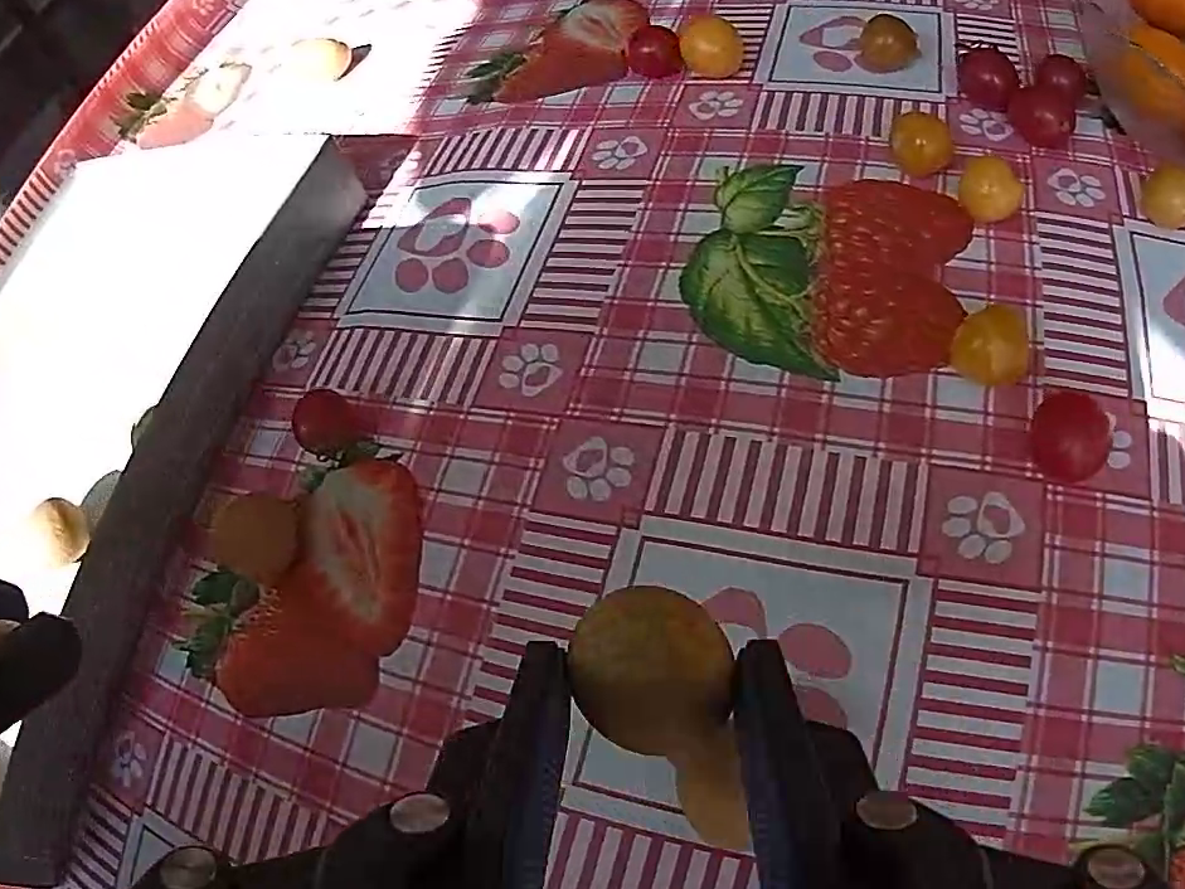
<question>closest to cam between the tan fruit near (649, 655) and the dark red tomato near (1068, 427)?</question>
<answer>the tan fruit</answer>
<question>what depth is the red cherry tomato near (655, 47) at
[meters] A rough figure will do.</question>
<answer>0.26 m</answer>
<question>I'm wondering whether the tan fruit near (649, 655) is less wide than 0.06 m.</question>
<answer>yes</answer>
